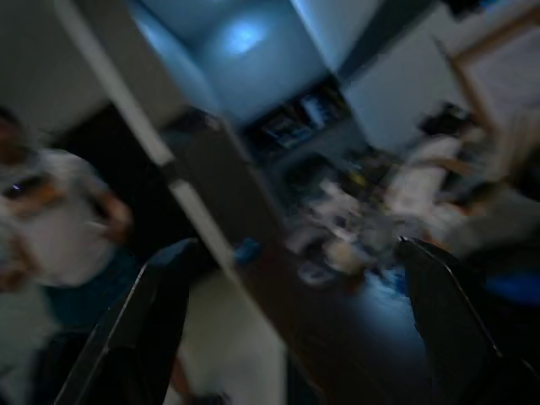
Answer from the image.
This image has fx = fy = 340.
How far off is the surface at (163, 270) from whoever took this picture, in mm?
83 mm
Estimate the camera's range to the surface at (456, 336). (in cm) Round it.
8 cm
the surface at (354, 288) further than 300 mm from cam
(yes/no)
yes
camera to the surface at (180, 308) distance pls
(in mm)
92 mm
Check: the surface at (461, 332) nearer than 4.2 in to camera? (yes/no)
yes
